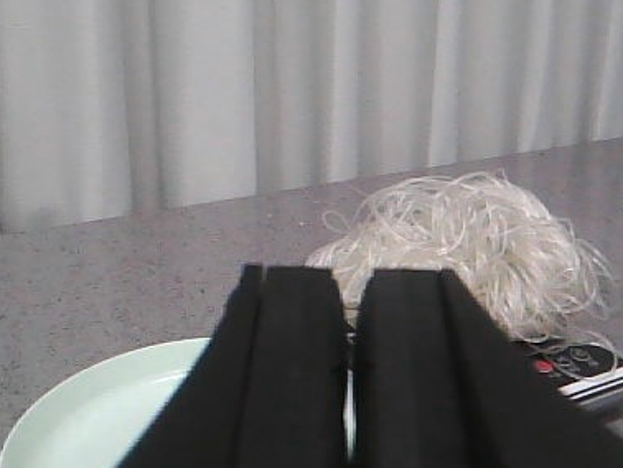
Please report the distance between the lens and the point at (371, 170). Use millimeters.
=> about 908 mm
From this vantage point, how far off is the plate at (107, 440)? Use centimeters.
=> about 43.7 cm
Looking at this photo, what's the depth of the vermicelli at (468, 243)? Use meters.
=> about 0.466 m
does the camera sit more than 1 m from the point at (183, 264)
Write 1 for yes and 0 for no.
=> 0
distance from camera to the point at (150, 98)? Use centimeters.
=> about 78.8 cm
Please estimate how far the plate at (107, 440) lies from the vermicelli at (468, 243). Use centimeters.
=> about 22.0 cm
